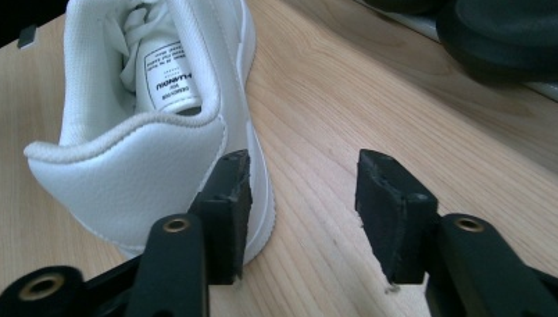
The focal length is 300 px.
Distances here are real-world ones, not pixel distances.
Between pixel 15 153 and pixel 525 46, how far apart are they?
14.56 inches

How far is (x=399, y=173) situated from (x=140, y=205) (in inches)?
3.21

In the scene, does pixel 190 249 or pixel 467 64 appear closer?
pixel 190 249

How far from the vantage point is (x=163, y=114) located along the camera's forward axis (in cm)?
9.4

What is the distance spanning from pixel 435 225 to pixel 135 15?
200 millimetres

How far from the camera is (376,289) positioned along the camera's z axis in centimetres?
13.6

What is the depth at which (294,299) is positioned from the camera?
142mm

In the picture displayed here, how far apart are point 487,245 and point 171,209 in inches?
3.07

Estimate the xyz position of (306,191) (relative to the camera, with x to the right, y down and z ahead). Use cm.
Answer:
(1.5, 1.9, 17.2)

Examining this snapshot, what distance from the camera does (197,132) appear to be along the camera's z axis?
10.5 cm

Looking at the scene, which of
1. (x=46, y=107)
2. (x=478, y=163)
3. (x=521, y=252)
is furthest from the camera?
(x=46, y=107)

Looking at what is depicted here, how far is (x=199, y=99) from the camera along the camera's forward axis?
0.163m

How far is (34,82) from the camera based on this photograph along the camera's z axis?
0.319 metres

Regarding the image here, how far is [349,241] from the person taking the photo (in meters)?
0.151

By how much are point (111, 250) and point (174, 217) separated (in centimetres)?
14.0

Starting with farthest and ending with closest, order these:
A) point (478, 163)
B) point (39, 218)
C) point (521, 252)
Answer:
point (39, 218)
point (478, 163)
point (521, 252)

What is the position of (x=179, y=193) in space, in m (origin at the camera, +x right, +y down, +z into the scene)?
(-0.028, 0.010, 0.086)

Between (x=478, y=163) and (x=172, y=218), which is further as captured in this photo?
(x=478, y=163)

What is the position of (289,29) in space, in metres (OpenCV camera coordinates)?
(0.009, -0.111, 0.260)

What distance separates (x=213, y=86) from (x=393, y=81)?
0.130 metres

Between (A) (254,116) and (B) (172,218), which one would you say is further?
(A) (254,116)

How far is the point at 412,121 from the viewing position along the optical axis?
18.0 cm

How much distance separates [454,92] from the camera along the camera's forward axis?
18.4cm
